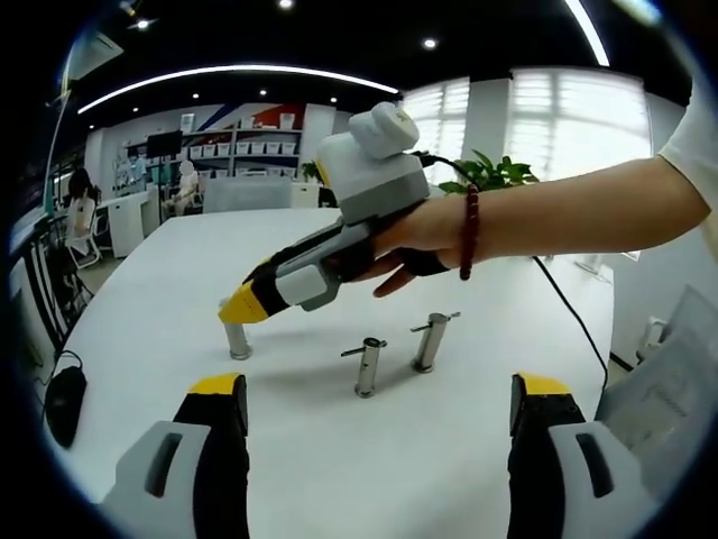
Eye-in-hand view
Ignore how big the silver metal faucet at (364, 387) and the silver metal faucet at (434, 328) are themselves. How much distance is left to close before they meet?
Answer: 4.9 cm
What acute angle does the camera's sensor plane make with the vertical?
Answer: 23°
